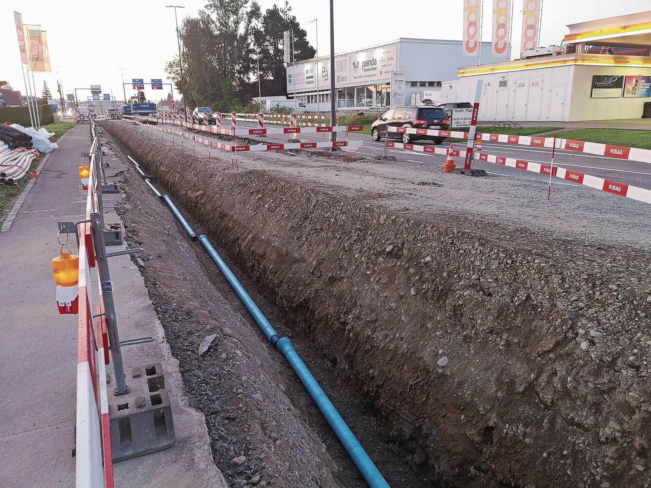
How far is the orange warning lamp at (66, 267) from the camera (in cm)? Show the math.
Opposite edges: (65, 252), (65, 286)
Actual size ≈ 22.3 cm
Size in the image = 286 − 252 = 34 px
Focal length ≈ 450 px
Distance = focal length × actual size / size in the image = 450 × 22.3 / 34 = 295.1 cm
